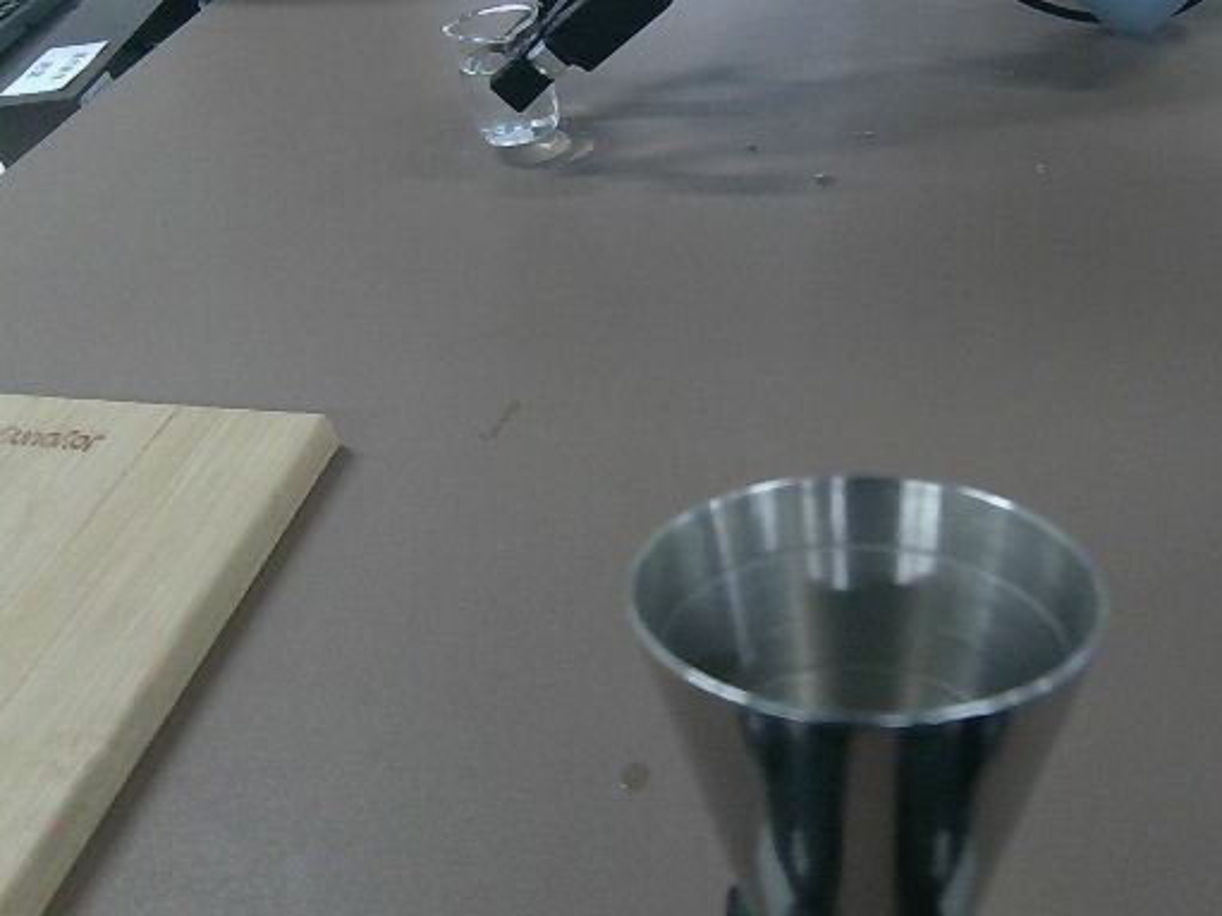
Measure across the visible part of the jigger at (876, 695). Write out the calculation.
Real size ≈ 3.9 cm
Opposite edges: (666, 695), (1070, 695)
Size in the image = 1070 - 666 = 404 px
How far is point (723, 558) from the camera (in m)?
0.131
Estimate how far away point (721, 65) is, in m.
0.653
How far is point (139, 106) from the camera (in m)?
0.687
